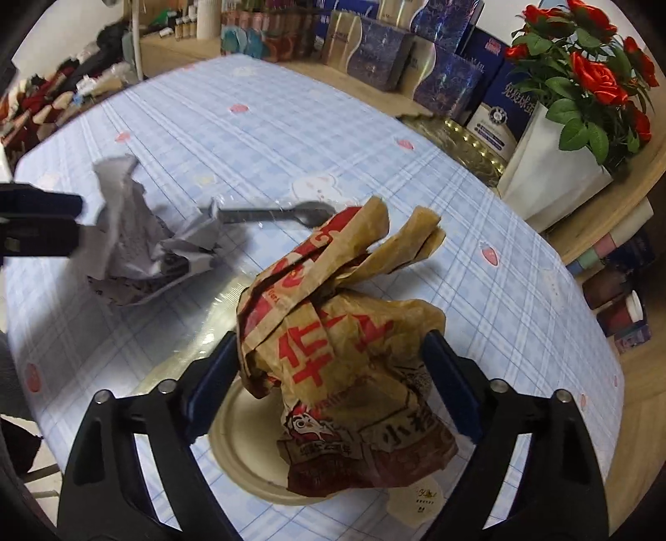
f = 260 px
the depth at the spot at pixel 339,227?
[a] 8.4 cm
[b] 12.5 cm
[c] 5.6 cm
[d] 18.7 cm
b

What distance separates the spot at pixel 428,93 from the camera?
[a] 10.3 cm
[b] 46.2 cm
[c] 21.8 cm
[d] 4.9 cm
b

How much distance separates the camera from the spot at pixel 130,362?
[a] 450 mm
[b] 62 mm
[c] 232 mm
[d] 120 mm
d

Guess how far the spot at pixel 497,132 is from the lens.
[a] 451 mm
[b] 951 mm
a

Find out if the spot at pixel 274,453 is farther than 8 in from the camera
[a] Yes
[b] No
b

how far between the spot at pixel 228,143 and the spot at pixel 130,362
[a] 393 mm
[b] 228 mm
b

